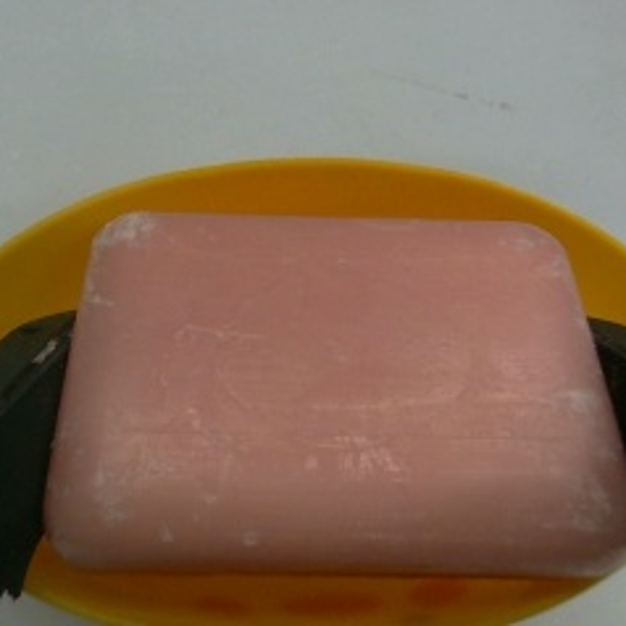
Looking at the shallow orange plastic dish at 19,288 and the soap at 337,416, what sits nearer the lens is the soap.
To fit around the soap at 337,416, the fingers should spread 5 centimeters.
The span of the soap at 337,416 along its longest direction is 7 centimeters.
